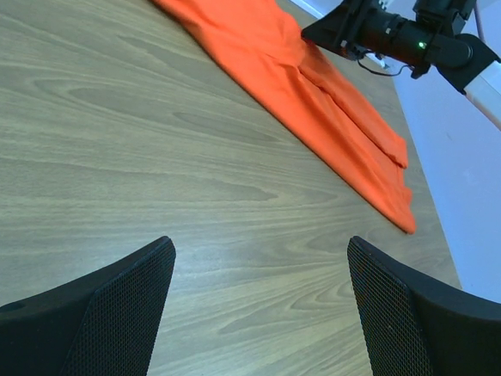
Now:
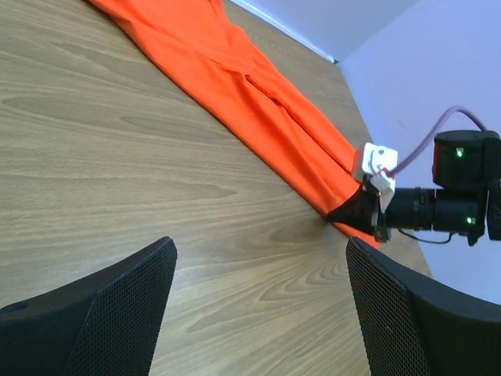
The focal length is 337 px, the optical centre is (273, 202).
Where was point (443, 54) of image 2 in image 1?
out of view
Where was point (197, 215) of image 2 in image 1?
[237, 217]
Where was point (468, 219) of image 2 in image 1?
moved
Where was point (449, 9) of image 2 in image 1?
out of view
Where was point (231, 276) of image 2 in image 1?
[265, 281]
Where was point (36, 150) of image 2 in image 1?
[94, 141]
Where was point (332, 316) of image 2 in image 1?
[360, 331]
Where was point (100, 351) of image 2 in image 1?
on the gripper
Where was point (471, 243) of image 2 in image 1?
moved
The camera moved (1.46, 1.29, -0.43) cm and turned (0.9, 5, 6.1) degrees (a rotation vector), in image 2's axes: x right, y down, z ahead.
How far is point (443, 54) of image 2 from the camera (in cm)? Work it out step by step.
In image 1: out of view, so can't triangulate
Depth ≈ 79.3 cm
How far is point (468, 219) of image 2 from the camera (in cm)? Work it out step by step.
In image 1: it moved, so can't triangulate
Depth ≈ 39.8 cm
